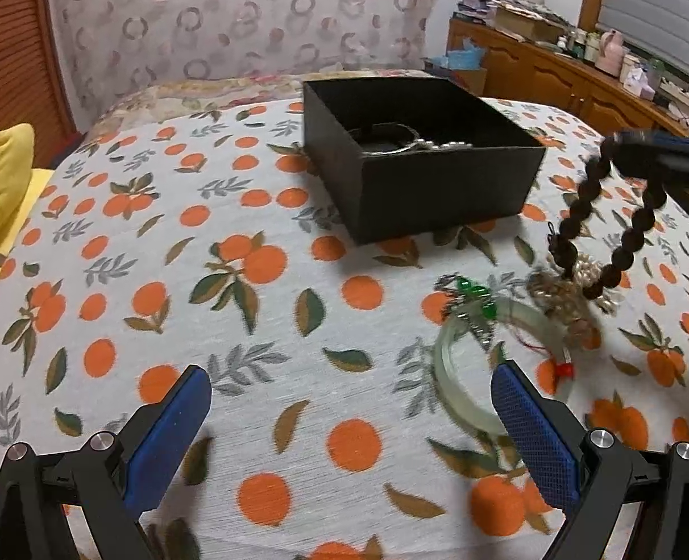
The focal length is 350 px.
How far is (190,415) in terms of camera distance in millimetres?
96

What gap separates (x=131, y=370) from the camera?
138 mm

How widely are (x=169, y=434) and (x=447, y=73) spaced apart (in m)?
1.72

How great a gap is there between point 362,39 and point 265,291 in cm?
213.9

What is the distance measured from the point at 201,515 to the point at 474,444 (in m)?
0.11

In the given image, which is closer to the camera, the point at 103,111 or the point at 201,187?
the point at 201,187

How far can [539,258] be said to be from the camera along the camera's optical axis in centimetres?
19.8

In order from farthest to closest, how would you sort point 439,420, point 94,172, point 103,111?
point 103,111 > point 94,172 > point 439,420

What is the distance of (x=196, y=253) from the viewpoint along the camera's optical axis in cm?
18.8

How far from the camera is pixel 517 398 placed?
0.294ft

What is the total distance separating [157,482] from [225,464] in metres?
0.05

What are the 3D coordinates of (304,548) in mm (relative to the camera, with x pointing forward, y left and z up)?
(97, 15, -96)

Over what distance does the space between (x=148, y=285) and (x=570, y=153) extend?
0.41 metres

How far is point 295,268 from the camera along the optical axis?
0.18 m

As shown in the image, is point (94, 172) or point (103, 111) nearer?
point (94, 172)

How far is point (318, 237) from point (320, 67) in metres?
2.06

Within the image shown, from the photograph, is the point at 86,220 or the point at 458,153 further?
the point at 86,220

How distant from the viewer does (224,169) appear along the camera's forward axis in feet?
0.81

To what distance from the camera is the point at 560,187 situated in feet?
0.85

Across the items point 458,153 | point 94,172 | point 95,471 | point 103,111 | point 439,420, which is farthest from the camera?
point 103,111

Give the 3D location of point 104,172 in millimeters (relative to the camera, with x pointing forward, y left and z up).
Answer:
(249, 216, 94)

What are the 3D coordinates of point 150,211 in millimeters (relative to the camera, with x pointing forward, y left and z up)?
(213, 134, 46)

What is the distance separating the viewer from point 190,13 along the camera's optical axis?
4.431 ft
